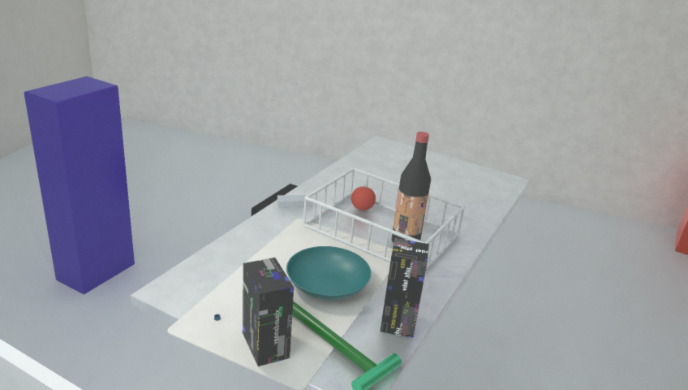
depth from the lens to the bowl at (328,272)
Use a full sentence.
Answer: The camera is separated from the bowl at (328,272) by 1.37 meters.
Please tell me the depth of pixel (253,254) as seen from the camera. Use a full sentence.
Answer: From where the picture was taken, pixel (253,254) is about 1.42 meters away.
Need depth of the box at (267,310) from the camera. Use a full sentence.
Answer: The camera is separated from the box at (267,310) by 1.04 meters.
